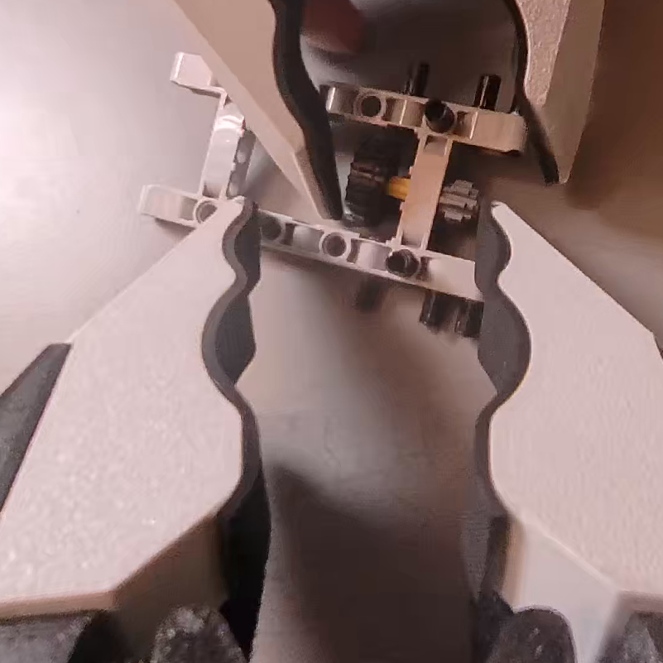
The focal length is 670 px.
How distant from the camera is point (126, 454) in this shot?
0.08m

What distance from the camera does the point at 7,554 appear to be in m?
0.07

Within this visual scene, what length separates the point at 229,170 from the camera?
160mm

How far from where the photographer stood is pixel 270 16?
0.12m

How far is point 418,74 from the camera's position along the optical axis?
15.5 cm

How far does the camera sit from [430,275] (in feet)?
0.48

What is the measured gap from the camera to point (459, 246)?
153 mm
